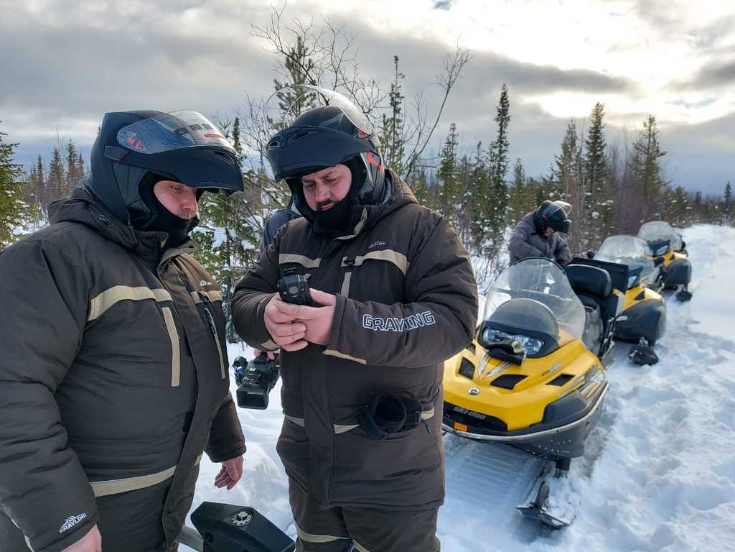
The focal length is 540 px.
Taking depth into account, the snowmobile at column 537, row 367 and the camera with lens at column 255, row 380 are 1.5 m apart.
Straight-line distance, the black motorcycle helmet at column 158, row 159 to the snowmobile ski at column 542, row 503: 2.0 m.
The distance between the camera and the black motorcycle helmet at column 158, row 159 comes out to 1.3 m.
